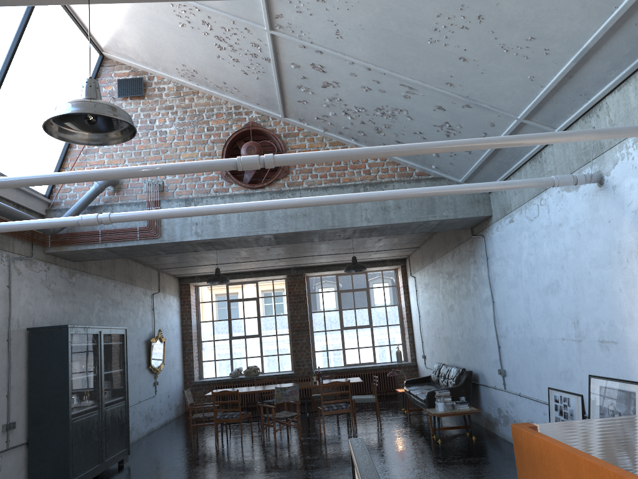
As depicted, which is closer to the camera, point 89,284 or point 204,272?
point 89,284

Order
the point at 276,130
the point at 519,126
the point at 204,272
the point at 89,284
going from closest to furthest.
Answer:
the point at 519,126, the point at 276,130, the point at 89,284, the point at 204,272

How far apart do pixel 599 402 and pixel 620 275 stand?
1.38 metres

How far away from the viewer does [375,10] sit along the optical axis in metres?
5.11

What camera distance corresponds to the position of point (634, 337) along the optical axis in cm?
491

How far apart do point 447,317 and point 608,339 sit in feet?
21.7

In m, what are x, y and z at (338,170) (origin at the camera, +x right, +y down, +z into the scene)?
(0.30, -1.08, 8.64)

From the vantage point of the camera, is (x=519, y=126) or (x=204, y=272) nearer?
(x=519, y=126)

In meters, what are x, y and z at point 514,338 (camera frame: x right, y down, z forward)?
(2.80, 1.42, 7.92)

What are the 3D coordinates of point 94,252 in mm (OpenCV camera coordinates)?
(-3527, 210, 8675)

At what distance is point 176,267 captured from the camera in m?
14.3

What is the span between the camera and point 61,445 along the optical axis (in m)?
7.34

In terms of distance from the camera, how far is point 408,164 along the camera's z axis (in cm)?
854

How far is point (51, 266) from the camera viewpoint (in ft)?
28.0

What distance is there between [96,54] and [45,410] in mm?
5401

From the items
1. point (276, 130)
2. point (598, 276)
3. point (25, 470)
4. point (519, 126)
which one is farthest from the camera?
point (276, 130)

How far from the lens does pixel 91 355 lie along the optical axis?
27.5ft

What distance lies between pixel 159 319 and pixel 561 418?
1030 cm

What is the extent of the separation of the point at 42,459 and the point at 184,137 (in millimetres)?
4977

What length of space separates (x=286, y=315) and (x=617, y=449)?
1322 cm

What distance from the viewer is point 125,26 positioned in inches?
298

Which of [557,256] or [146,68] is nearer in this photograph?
[557,256]

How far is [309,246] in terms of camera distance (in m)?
12.8
